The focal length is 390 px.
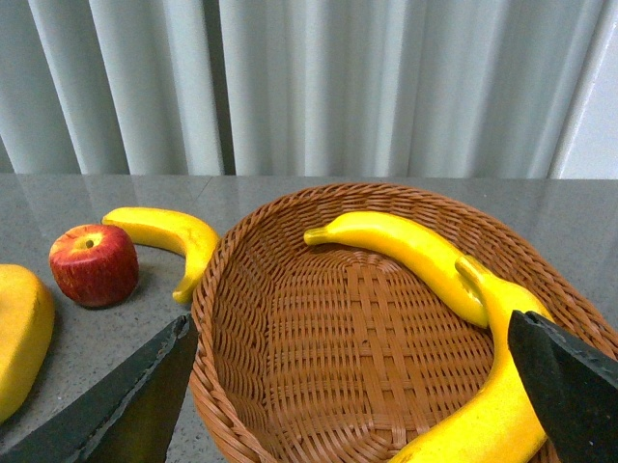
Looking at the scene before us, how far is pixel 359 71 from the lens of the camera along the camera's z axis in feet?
1.902

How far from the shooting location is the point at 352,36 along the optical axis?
21.86 inches

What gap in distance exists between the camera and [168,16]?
535 millimetres

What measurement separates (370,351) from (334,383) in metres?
0.040

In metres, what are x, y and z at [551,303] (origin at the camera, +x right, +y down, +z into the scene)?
(0.169, 0.047, 0.266)

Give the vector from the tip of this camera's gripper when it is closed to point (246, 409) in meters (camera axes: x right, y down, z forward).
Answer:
(-0.043, 0.076, 0.117)

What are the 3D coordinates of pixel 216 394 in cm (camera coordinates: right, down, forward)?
(-4.5, 7.7, 18.6)

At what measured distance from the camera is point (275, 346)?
286mm

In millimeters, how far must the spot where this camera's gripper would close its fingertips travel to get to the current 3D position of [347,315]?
223

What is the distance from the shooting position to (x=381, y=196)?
0.408 m

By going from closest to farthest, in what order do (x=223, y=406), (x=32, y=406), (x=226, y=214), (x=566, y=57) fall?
(x=223, y=406) → (x=32, y=406) → (x=226, y=214) → (x=566, y=57)

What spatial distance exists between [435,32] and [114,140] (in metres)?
0.530

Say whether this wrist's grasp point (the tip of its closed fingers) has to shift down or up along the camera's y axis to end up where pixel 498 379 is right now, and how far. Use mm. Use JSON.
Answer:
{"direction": "down", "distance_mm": 58}

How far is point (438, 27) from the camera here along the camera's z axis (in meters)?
0.544

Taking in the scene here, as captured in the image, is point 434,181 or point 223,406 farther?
point 434,181

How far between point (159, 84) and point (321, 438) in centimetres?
57.4

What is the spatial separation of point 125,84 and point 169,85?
0.065 meters

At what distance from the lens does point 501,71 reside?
568 millimetres

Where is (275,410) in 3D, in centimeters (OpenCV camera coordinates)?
(-2.1, 10.9, 24.0)

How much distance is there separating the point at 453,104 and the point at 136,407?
24.73 inches

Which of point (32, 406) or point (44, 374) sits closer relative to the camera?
point (32, 406)

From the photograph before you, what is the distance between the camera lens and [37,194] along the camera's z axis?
0.560 meters

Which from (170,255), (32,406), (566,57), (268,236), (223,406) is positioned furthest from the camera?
(566,57)

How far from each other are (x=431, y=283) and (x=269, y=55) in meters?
0.423

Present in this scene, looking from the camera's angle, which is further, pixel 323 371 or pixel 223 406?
pixel 323 371

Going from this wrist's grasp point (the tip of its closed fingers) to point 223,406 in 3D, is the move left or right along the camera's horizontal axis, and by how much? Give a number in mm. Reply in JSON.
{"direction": "left", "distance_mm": 48}

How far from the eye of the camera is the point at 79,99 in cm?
57.9
